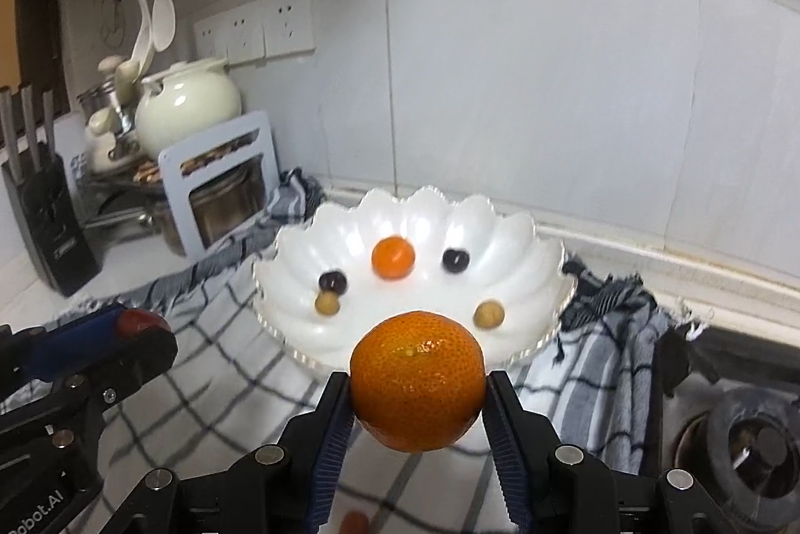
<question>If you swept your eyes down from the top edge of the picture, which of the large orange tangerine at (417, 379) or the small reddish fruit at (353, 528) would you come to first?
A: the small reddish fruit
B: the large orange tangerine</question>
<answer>B: the large orange tangerine</answer>
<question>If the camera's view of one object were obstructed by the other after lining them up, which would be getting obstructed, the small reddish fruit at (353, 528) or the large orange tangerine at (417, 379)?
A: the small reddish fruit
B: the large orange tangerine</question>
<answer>A: the small reddish fruit</answer>
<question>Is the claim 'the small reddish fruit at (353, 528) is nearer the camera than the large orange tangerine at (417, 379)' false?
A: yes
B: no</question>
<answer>A: yes</answer>
